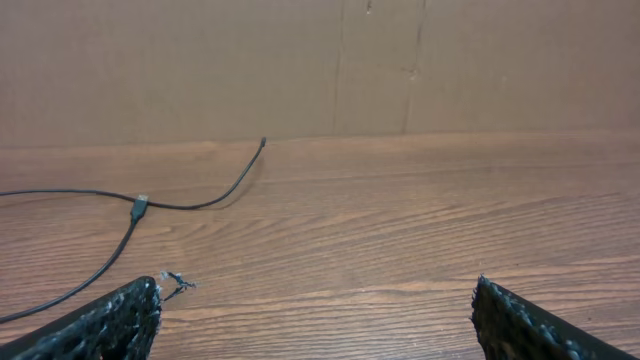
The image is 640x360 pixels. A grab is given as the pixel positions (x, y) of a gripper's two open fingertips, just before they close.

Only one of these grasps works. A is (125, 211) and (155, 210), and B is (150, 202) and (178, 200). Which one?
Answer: A

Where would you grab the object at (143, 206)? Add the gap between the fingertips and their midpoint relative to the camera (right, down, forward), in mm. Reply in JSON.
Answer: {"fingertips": [[126, 211], [154, 211]], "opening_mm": 35, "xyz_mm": [-225, 38, 402]}

